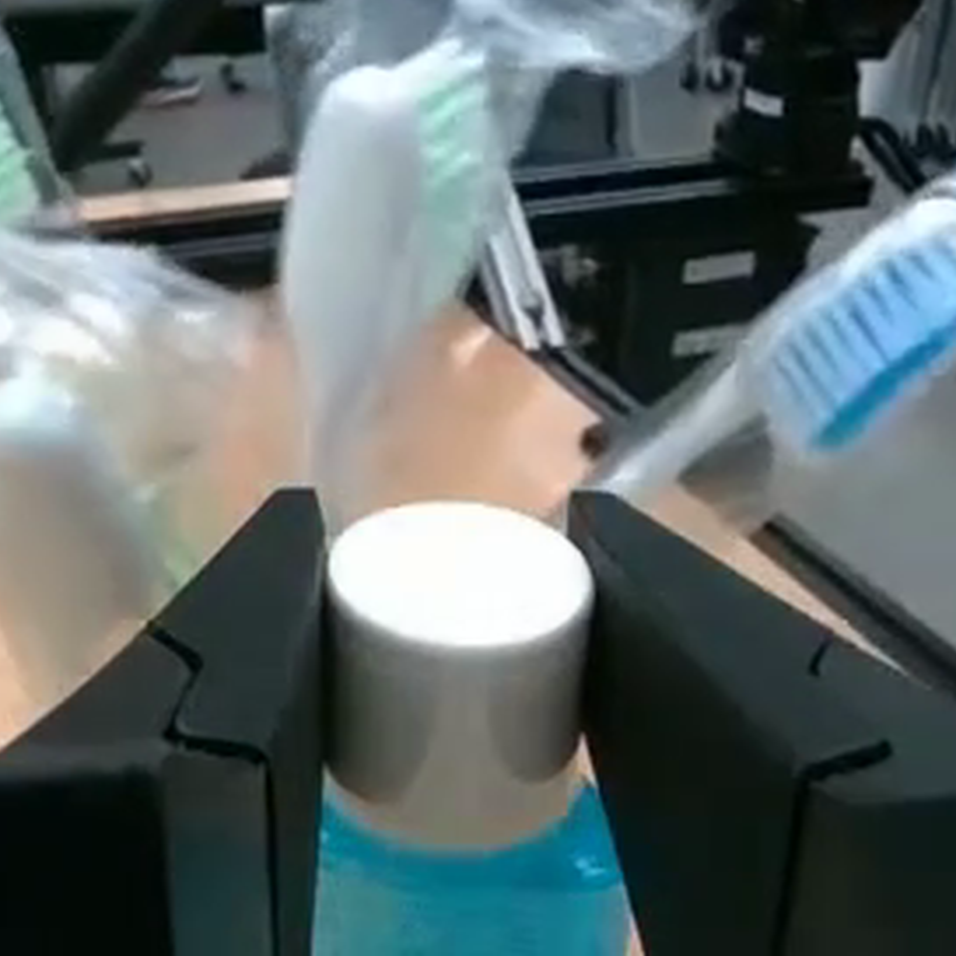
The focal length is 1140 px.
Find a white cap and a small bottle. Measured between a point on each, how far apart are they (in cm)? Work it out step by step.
White cap: pixel (456, 576), depth ~ 9.2 cm
Small bottle: pixel (463, 828), depth ~ 9.1 cm
Offset in the image plane ~ 2.0 cm
Depth offset = 9.2 - 9.1 = 0.1 cm
Total distance = sqrt(offset in the image plane**2 + depth offset**2) = sqrt(2.0**2 + 0.1**2) = 2.0 cm
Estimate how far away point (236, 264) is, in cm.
54.9
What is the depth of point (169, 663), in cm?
7.1
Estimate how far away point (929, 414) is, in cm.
202.9
